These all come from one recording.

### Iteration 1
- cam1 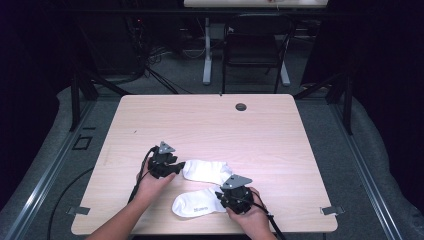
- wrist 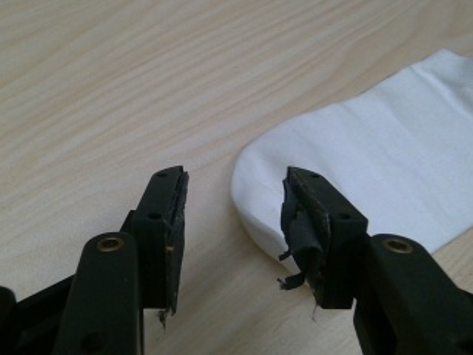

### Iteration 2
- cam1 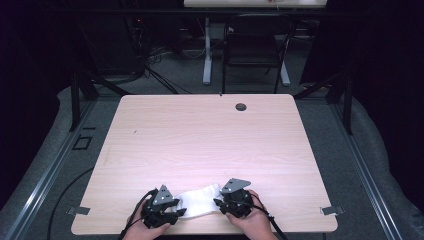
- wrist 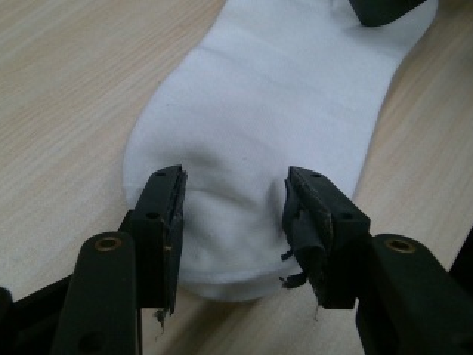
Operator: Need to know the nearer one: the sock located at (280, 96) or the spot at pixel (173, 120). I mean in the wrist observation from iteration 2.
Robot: The spot at pixel (173, 120).
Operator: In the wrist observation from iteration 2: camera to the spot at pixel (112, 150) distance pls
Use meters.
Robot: 0.123 m.
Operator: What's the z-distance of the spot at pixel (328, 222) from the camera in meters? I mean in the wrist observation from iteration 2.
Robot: 0.073 m.
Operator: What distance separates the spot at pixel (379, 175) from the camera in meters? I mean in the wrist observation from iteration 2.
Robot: 0.137 m.
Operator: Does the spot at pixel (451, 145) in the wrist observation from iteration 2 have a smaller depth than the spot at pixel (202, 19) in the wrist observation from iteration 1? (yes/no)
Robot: Yes.
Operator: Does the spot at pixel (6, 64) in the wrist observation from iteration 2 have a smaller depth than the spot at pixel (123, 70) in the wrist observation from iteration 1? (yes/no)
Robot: Yes.
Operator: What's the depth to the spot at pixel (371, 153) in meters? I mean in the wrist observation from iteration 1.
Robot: 0.166 m.
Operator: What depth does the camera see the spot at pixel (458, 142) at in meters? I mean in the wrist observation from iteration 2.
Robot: 0.150 m.
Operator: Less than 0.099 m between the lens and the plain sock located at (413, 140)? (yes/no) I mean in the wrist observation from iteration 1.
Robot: No.
